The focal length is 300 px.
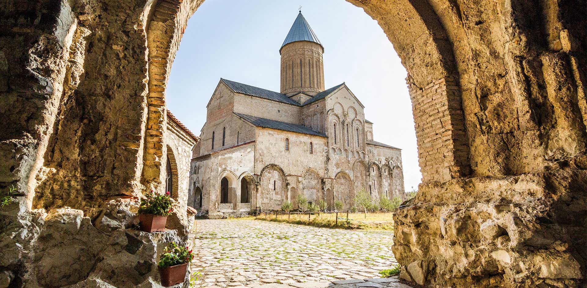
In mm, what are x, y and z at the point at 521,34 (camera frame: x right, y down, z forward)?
(2410, -1160, 3199)

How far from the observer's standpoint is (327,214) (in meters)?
20.8

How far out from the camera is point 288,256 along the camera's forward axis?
6184 millimetres

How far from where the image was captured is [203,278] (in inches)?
169

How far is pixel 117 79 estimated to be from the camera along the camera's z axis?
9.81ft

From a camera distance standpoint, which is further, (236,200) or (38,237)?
(236,200)

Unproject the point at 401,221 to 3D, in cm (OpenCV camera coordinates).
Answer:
(153, 109, 428)

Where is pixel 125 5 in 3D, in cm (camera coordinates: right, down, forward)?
(-170, -140, 307)

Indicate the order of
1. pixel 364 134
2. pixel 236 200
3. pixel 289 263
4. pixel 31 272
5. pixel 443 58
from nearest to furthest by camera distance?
pixel 31 272, pixel 443 58, pixel 289 263, pixel 236 200, pixel 364 134

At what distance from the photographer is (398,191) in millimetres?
28969

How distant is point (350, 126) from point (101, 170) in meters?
25.2

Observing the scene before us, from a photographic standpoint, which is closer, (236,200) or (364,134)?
(236,200)

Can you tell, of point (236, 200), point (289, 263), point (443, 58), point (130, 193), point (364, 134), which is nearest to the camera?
point (130, 193)

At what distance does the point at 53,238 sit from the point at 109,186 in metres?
0.61

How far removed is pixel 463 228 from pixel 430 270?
2.60 feet

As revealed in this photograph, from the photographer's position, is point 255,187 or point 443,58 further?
point 255,187

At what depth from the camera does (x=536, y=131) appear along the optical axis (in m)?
3.18

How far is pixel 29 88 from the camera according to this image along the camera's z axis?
2.27 m

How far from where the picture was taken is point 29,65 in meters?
2.28

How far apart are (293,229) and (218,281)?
854 centimetres

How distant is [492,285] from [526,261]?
1.70 feet

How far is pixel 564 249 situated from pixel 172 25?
461 cm

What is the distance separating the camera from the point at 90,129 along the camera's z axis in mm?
2803
